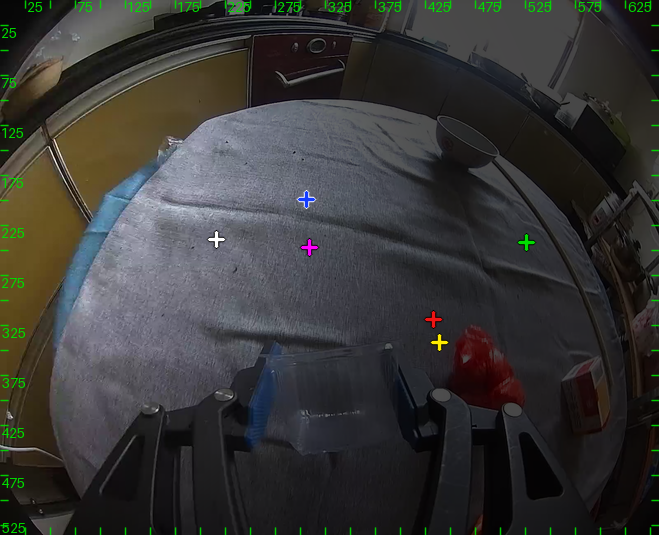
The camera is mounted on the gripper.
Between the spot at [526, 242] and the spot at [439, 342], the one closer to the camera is the spot at [439, 342].
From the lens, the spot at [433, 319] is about 7.6 in away.
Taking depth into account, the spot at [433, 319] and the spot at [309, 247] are 4.7 in apart.
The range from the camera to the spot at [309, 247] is 8.3 in.
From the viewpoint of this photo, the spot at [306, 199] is 9.4 in away.
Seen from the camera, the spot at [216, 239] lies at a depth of 7.8 in.
